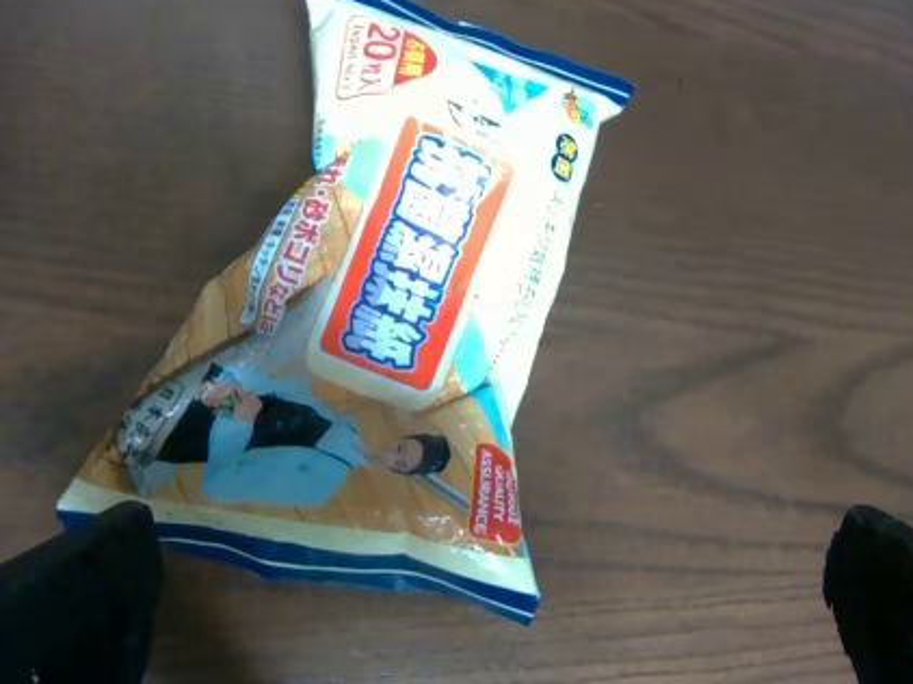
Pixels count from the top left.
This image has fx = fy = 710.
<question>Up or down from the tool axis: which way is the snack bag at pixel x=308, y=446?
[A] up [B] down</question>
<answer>B</answer>
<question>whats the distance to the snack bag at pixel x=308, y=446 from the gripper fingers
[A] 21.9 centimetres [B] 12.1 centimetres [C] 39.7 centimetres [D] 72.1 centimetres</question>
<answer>B</answer>
